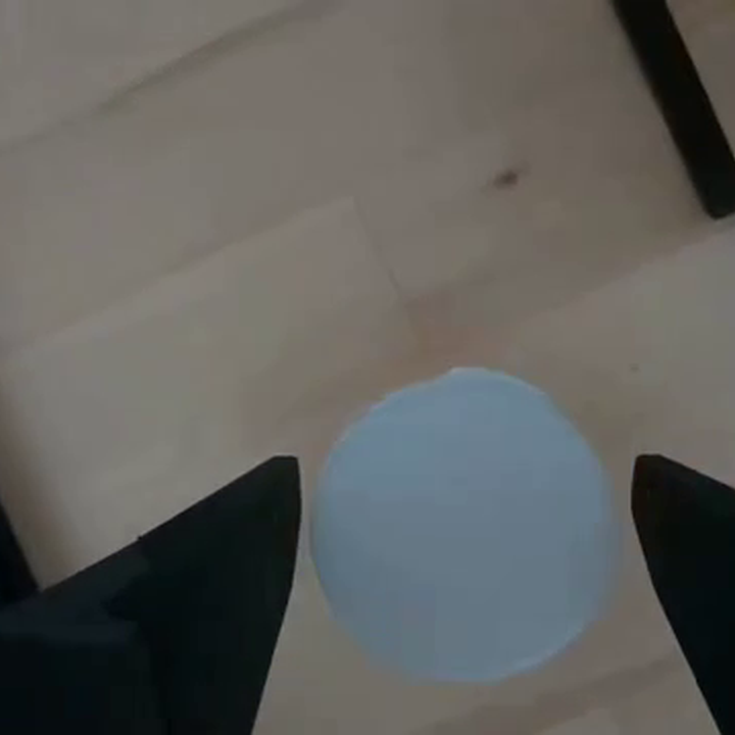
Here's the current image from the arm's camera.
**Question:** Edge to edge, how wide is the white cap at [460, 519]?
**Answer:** 43 millimetres.

